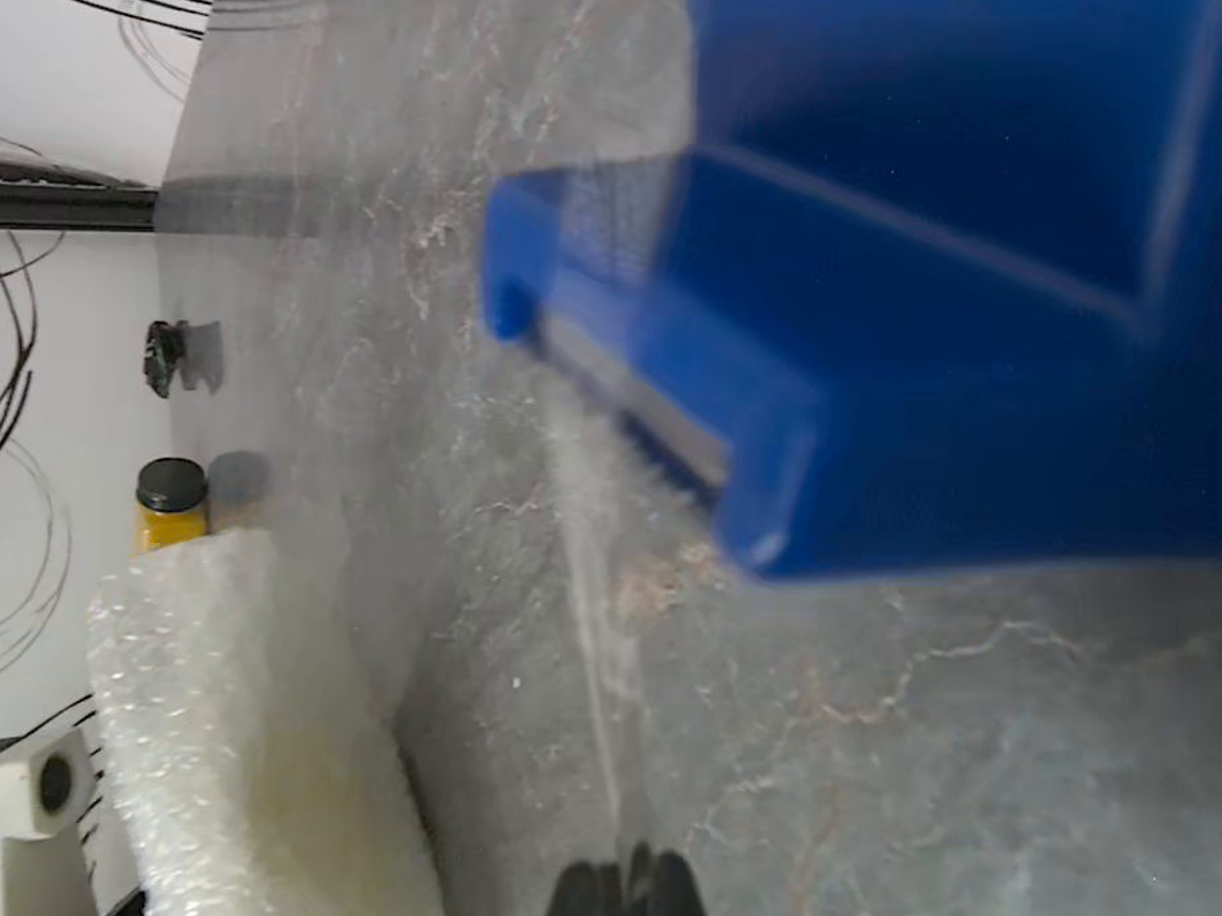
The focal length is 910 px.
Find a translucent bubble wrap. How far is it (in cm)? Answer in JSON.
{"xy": [255, 776], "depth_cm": 24.3}
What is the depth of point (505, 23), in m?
0.221
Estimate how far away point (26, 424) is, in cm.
78.0
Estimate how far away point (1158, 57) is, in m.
0.050
